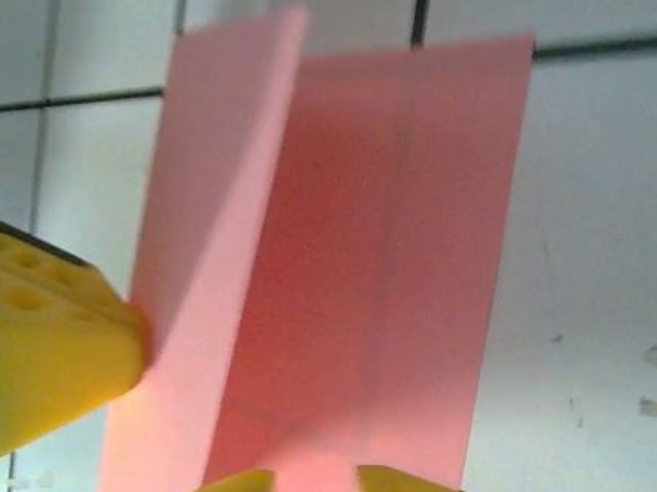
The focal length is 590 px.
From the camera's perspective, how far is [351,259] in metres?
0.156

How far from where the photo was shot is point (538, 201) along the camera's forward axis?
0.127 m

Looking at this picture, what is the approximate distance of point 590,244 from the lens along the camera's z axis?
0.120 m

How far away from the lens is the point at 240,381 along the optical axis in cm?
17.9

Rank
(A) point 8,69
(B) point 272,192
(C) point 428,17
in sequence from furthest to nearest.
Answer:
(A) point 8,69, (B) point 272,192, (C) point 428,17

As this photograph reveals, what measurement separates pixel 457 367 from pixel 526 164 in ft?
0.157

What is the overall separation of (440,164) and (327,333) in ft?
0.176

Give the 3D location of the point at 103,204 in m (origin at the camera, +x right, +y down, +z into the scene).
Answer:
(-0.091, -0.017, 0.235)

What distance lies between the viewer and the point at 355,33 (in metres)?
0.161

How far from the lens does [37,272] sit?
14.9 cm

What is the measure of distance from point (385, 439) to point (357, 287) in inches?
1.55

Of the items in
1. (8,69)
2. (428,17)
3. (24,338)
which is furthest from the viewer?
(8,69)

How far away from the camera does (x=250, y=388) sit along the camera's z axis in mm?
176

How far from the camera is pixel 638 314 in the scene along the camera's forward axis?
114 mm

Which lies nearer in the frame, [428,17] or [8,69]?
[428,17]

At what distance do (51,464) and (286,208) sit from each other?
175mm

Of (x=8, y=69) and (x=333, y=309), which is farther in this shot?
(x=8, y=69)

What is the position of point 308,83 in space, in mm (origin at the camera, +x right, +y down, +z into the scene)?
(-6, -46, 170)

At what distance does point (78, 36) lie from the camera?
256mm

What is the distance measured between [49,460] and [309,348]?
165mm

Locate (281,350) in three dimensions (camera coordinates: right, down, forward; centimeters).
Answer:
(-1.4, 3.0, 17.0)

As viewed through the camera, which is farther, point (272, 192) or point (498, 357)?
point (272, 192)

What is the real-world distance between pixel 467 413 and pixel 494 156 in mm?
58
